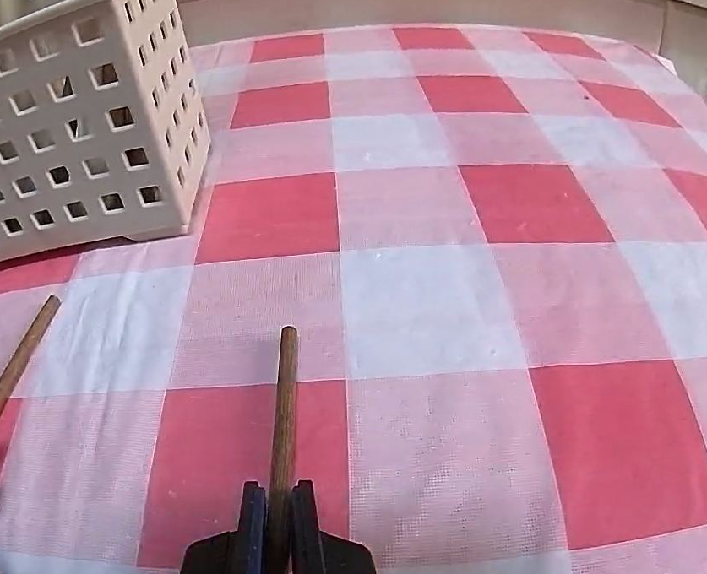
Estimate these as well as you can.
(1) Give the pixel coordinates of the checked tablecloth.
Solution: x=442, y=286
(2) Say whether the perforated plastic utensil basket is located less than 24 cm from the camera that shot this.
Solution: Yes
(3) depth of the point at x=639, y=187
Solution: Approximately 22.5 cm
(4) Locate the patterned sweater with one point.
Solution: Not in view
